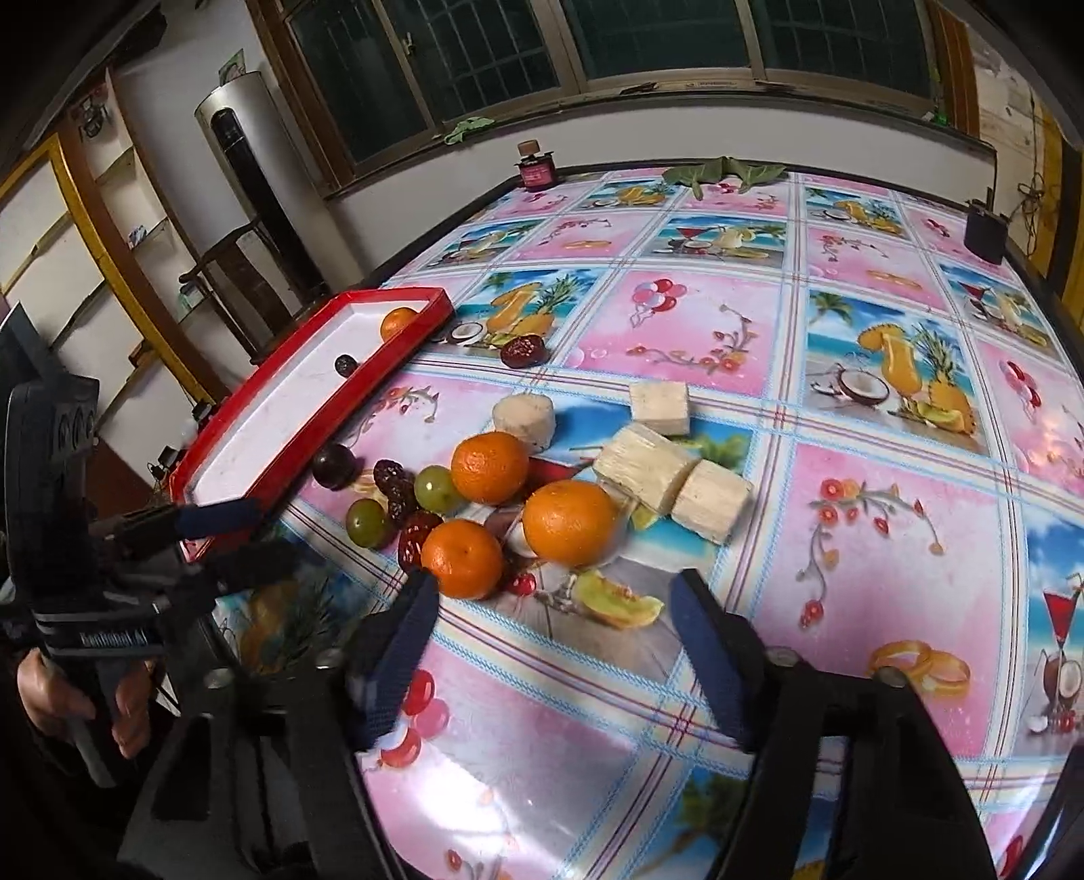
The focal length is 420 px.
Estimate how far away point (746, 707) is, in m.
0.063
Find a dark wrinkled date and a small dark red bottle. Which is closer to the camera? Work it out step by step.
Dark wrinkled date: pixel (521, 353), depth: about 25.6 cm
Small dark red bottle: pixel (536, 169), depth: about 54.0 cm
Comparison: 25.6 < 54.0
Closer to the camera: dark wrinkled date
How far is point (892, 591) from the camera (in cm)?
12.0
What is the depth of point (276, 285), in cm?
140.8
